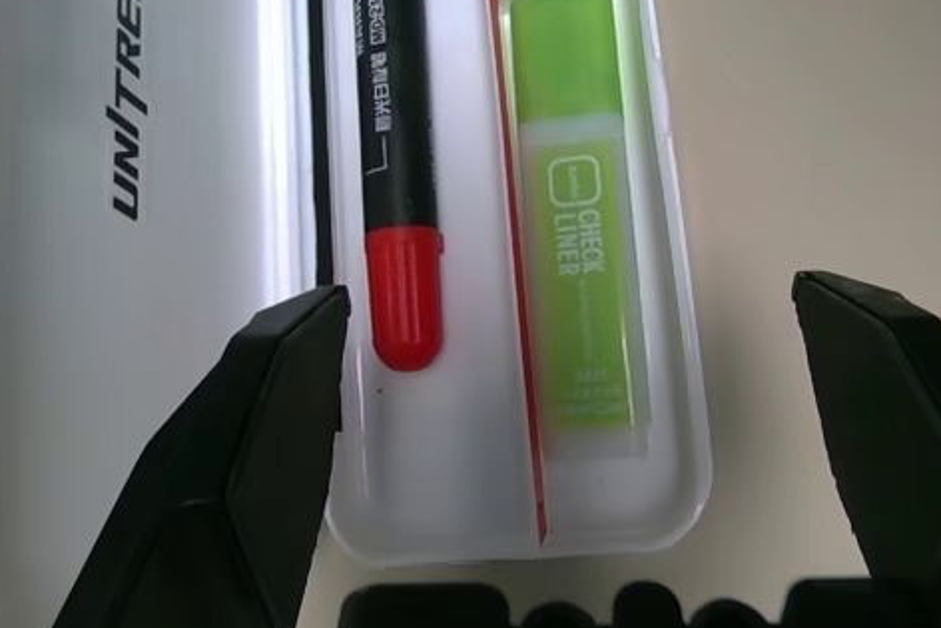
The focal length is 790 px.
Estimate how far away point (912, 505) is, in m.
0.09
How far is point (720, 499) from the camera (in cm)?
17.0
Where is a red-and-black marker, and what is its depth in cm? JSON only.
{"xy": [387, 198], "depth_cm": 18.0}
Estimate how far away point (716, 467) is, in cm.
17.1
